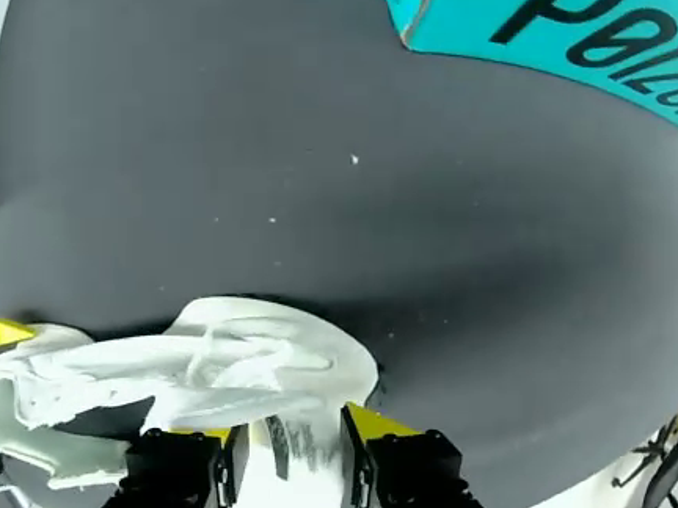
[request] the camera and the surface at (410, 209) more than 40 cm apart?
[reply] no
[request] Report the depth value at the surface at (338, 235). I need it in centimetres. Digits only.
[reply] 19.5
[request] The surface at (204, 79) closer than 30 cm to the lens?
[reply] yes
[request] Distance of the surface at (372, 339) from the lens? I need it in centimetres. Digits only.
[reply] 20.3
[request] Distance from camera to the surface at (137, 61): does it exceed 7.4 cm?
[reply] yes
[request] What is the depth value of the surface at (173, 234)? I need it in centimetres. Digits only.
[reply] 18.8
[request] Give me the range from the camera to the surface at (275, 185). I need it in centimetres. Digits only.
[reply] 19.0
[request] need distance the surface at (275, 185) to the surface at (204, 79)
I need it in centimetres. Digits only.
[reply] 8.7
